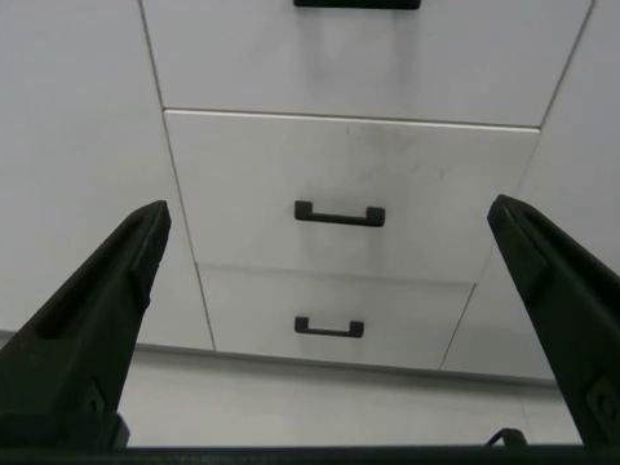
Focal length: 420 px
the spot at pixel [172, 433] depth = 69.0 cm
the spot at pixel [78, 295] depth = 8.8 cm
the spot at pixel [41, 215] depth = 51.6 cm
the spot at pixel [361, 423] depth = 71.4 cm
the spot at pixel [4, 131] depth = 44.6 cm
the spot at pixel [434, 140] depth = 42.3 cm
